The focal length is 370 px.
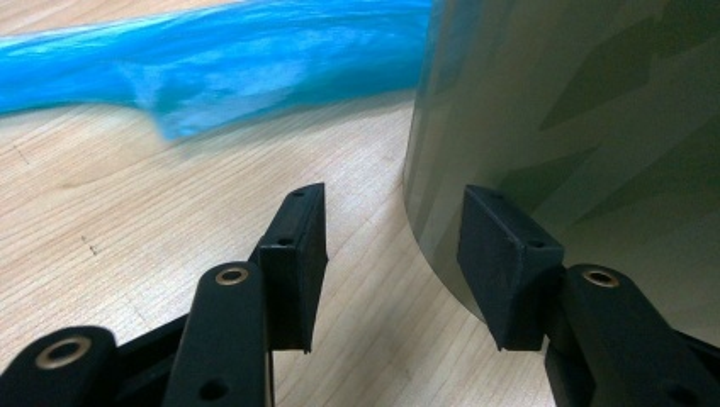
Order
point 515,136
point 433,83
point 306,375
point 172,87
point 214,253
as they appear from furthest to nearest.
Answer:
1. point 172,87
2. point 214,253
3. point 306,375
4. point 433,83
5. point 515,136

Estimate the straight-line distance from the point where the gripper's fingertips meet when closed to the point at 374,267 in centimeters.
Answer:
5.5

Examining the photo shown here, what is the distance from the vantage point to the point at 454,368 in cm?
14.6

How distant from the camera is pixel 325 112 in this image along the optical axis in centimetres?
20.8

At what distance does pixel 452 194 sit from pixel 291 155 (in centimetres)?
9.8

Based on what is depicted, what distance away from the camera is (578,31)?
0.216ft

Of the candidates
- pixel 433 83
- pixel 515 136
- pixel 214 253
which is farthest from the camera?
pixel 214 253

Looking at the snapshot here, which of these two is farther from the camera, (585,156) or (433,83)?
(433,83)

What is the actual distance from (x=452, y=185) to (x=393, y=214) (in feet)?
0.204

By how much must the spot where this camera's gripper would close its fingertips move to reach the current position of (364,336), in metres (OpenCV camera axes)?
(-0.008, 0.047, 0.036)

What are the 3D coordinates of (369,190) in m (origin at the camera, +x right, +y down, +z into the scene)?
(0.005, -0.007, 0.185)

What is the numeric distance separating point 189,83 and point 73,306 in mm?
124

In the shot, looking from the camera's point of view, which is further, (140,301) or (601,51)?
(140,301)

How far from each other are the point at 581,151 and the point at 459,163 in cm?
3.5

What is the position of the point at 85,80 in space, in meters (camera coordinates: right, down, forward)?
(-0.151, -0.068, 0.202)

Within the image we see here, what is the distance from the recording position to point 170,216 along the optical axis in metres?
0.168

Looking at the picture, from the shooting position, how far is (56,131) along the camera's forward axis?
18.6cm

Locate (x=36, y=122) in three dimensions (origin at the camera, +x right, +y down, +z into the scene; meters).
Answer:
(-0.166, -0.042, 0.188)

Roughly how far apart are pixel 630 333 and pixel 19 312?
0.195m

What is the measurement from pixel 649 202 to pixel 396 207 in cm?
11.3

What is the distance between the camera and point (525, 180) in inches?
3.61

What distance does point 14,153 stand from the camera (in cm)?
17.8

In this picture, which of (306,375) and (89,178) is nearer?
(306,375)

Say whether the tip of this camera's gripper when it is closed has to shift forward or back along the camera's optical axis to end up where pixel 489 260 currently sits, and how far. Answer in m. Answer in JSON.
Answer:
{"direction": "back", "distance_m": 0.026}

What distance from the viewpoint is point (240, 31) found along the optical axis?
0.223 m

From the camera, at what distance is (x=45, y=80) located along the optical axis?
0.199 m

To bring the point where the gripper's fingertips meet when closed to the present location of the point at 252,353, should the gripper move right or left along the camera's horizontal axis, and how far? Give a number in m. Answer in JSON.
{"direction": "left", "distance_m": 0.025}
